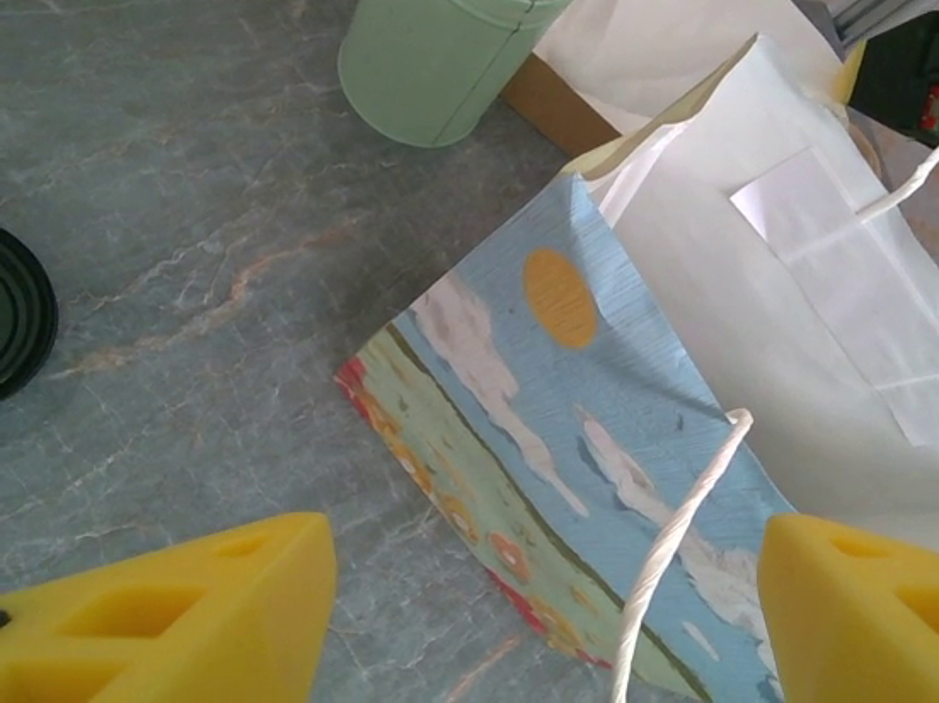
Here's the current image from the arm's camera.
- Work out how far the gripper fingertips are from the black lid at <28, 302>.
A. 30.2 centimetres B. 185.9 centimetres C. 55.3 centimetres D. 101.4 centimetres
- A.
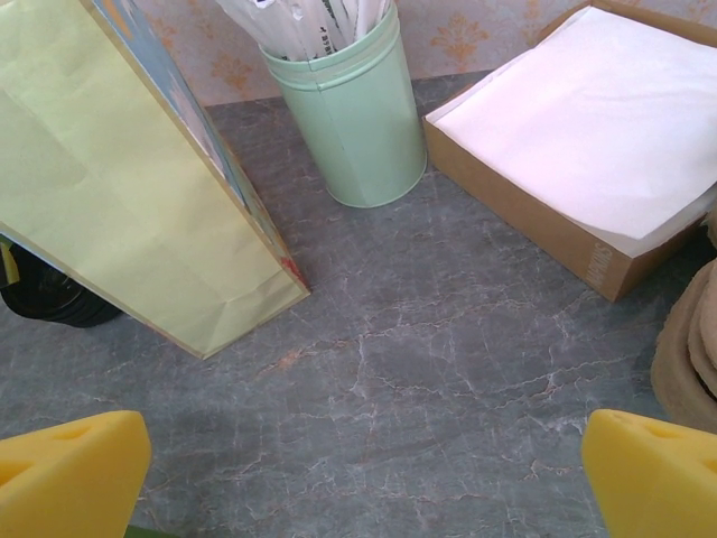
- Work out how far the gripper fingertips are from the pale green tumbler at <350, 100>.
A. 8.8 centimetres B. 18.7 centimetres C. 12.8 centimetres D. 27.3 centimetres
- D.
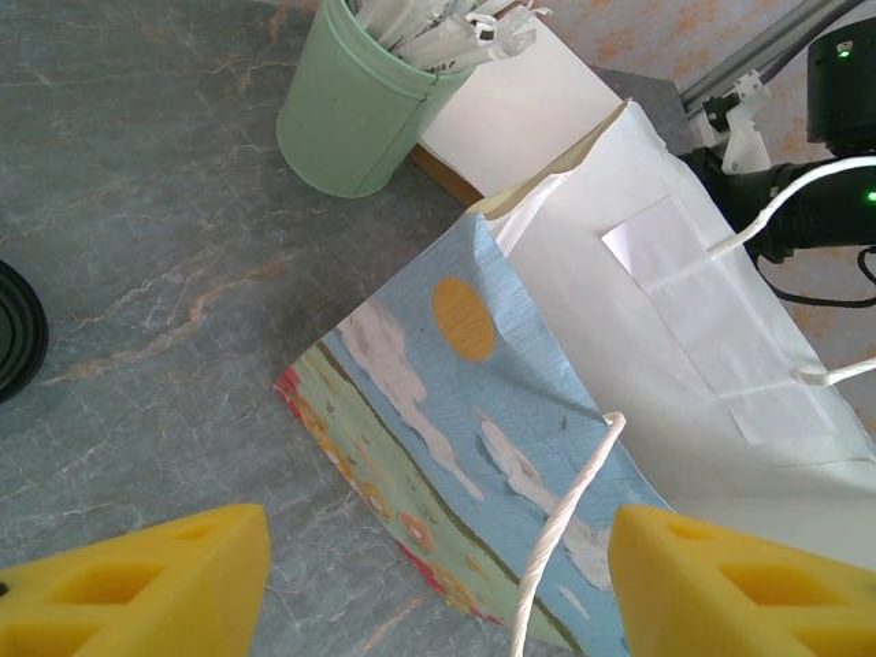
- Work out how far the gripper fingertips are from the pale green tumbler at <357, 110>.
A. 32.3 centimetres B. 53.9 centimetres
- A.
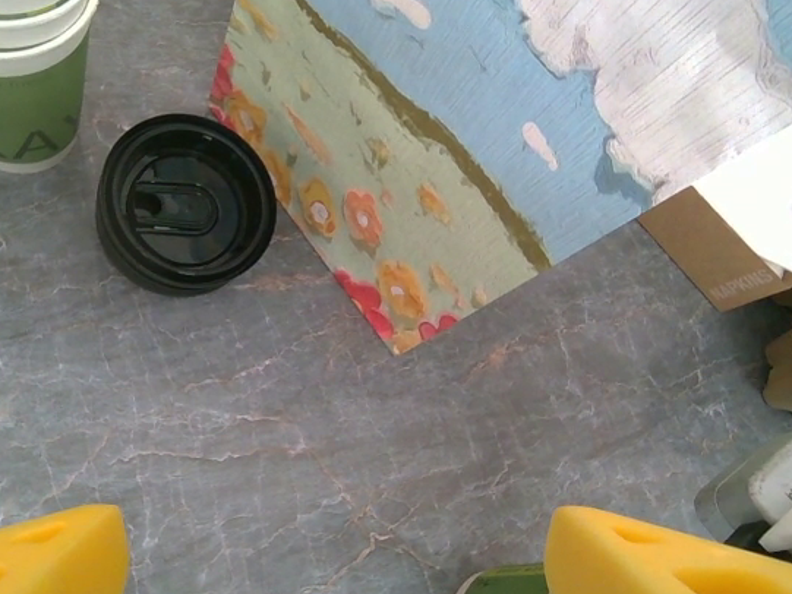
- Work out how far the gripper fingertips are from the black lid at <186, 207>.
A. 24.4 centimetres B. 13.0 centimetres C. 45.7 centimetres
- A.
